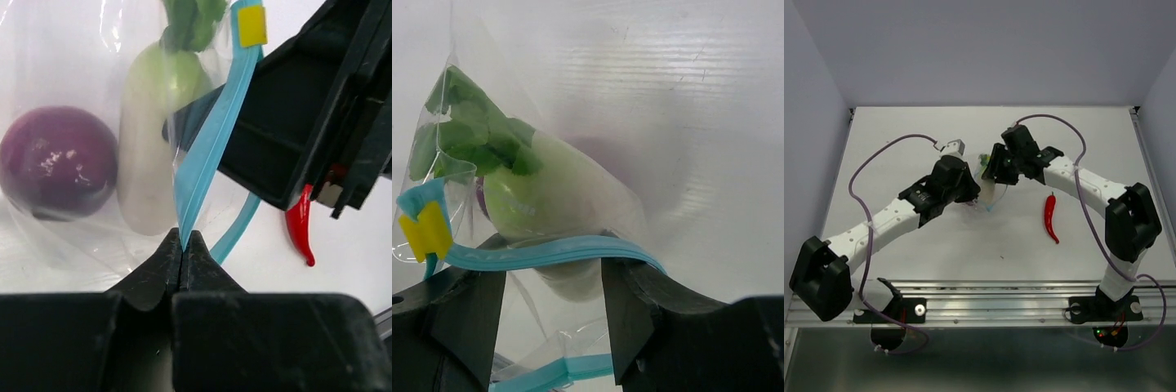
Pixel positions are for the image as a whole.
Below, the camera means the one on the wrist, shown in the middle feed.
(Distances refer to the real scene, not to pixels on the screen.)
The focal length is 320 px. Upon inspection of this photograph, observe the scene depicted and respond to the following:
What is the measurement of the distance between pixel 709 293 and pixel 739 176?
93 millimetres

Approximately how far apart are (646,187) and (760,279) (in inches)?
3.94

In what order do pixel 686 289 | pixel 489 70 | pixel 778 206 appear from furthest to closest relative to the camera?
pixel 489 70 > pixel 778 206 > pixel 686 289

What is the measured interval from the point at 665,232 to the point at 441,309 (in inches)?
8.07

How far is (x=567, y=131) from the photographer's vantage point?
10.35 inches

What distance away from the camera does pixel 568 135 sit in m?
0.264

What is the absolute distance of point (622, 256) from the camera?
11.2 centimetres

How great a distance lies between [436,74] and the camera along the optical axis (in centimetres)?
31.0

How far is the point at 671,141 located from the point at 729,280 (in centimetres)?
10.9

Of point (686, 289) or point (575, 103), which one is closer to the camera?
point (686, 289)

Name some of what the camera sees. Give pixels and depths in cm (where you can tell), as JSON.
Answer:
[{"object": "radish leaves", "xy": [466, 135]}, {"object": "yellow slider", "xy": [425, 231], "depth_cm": 8.5}, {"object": "zip-top bag", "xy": [517, 196], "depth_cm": 12.4}]

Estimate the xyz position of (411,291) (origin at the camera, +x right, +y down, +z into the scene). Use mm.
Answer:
(-46, 25, 80)

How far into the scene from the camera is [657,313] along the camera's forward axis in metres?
0.064

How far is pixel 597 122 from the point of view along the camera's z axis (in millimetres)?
249

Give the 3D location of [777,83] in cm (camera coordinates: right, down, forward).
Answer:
(10.9, -6.5, 19.2)

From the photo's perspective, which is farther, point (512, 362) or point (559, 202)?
point (512, 362)

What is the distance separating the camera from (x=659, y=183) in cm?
24.1

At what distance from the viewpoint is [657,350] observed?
63 mm
